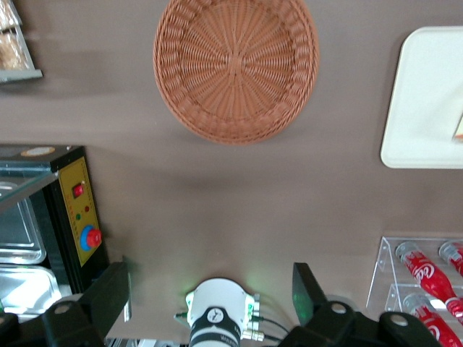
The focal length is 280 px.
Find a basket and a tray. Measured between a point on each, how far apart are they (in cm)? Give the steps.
Basket: at (235, 65), depth ≈ 54.1 cm
Tray: at (423, 108), depth ≈ 55.5 cm
Offset in the image plane ≈ 38.3 cm
Depth offset = 55.5 - 54.1 = 1.4 cm
Straight-line distance = √(offset in the image plane² + depth offset²) = √(38.3² + 1.4²) = 38.3 cm
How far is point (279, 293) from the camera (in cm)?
76.3
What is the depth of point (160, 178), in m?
0.65
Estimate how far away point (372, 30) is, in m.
0.51
